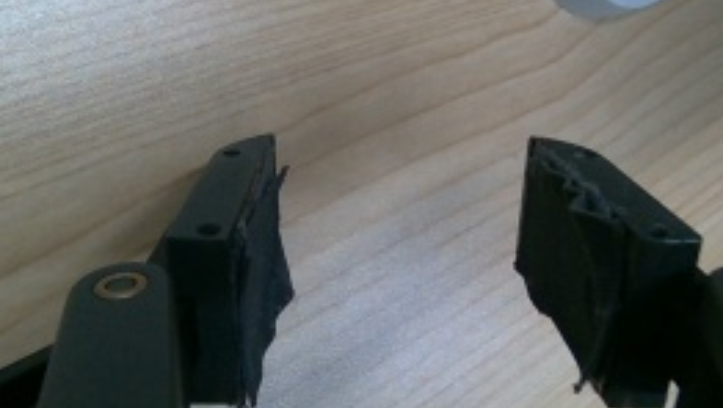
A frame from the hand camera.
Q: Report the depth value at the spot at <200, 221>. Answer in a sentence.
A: I'd estimate 74 millimeters.
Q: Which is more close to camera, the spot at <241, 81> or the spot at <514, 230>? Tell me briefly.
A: Should be the spot at <241, 81>.
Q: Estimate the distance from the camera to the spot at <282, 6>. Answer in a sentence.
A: I'd estimate 112 millimeters.
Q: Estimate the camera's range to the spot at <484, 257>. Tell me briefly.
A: Around 141 millimeters.
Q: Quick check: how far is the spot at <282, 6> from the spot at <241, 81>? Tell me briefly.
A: roughly 17 millimeters
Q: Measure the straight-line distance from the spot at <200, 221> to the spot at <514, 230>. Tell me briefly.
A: About 91 millimeters.
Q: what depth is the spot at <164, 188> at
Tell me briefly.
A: Maybe 105 millimeters.
